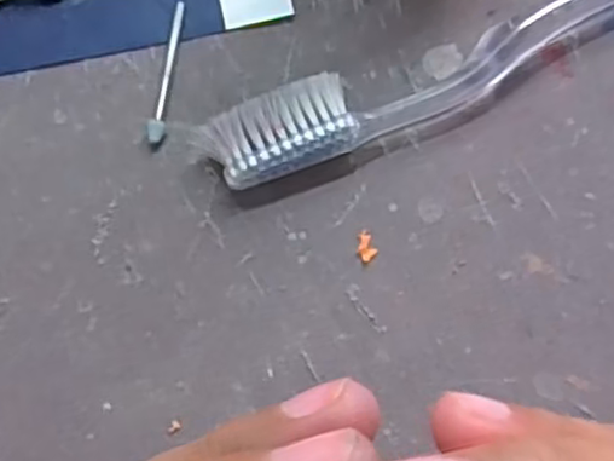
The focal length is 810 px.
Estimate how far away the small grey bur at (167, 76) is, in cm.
21.4
